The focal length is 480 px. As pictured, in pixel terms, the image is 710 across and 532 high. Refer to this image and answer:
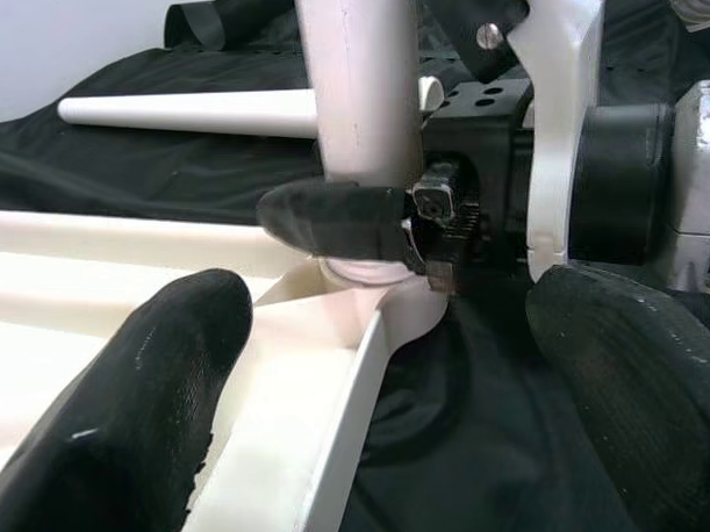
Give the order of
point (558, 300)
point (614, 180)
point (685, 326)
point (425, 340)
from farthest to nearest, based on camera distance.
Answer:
point (425, 340) > point (614, 180) > point (558, 300) > point (685, 326)

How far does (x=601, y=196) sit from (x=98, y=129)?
0.462m

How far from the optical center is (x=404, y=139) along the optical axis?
0.156 metres

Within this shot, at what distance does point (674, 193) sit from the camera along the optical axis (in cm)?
12.0

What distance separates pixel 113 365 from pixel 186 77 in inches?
21.88

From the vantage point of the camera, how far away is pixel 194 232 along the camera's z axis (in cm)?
23.9

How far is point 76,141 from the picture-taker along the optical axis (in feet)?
1.423

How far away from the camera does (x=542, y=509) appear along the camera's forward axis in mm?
147

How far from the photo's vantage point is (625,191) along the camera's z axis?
0.123 meters

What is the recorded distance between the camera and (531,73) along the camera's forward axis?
0.377 feet

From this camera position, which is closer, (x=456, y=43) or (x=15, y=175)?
(x=456, y=43)

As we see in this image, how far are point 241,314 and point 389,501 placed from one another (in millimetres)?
96

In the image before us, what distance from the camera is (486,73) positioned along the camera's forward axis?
5.01 inches

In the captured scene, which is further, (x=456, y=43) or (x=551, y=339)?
(x=456, y=43)

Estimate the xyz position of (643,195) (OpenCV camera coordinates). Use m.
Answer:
(0.075, -0.018, 0.122)

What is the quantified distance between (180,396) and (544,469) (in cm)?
13.6

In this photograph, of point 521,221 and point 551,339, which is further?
point 521,221

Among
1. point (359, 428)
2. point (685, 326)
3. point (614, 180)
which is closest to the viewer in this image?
point (685, 326)

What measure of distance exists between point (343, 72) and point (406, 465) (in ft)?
0.434

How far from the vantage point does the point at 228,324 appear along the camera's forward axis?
3.41 inches

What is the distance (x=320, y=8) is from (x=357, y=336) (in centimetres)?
11.3

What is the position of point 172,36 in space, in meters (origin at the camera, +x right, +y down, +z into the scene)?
(-0.245, -0.308, 0.619)

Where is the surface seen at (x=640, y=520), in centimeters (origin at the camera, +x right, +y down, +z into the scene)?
(4.0, 3.6, 6.6)
